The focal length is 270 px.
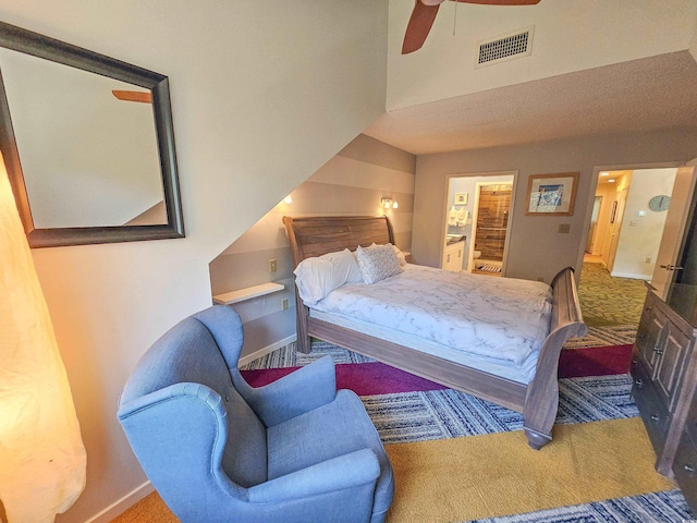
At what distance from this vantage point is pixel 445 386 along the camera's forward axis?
2.19 m

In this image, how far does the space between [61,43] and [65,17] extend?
96 mm

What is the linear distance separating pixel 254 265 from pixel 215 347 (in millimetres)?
1425

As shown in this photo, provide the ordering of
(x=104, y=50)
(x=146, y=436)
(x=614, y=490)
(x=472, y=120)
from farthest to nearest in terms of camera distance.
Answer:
(x=472, y=120), (x=614, y=490), (x=104, y=50), (x=146, y=436)

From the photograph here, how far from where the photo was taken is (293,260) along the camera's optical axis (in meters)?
2.70

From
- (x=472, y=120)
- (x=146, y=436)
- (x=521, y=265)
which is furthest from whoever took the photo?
(x=521, y=265)

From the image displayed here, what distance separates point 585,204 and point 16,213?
5.14 metres

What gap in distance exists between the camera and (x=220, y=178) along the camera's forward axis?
1471mm

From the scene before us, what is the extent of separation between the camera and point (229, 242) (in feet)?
5.11

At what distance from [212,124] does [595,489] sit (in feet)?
9.13

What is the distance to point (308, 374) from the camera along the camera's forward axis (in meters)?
1.45

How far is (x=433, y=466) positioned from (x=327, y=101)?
2.51 metres

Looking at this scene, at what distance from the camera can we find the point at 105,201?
3.76 feet

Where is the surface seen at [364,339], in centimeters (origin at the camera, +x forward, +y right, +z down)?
(245, 14, 71)

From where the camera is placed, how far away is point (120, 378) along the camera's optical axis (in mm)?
1254

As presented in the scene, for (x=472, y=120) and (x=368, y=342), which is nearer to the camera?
(x=368, y=342)

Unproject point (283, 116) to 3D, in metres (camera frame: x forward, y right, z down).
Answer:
(1.71, -0.41, -0.93)

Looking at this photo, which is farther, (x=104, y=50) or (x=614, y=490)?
(x=614, y=490)

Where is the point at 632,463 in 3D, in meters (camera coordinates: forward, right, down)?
(1.57, 1.66, 1.18)

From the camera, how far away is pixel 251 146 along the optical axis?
1.57 metres

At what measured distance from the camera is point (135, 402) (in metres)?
0.73

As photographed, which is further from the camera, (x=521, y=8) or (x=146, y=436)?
(x=521, y=8)

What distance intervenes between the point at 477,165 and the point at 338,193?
2.55 metres
